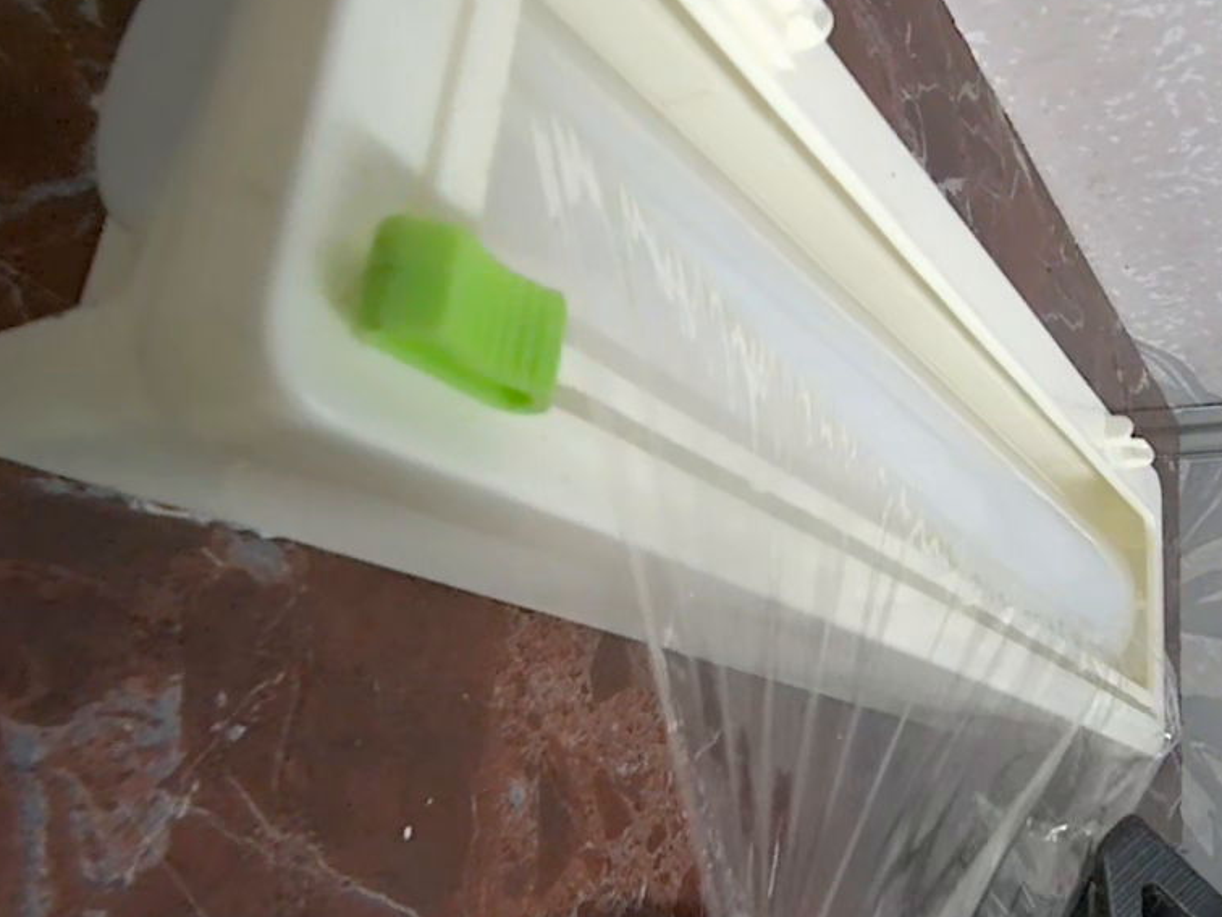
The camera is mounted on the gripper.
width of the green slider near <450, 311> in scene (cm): 1.1
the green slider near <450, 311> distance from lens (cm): 9.6
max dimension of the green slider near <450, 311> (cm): 1.9
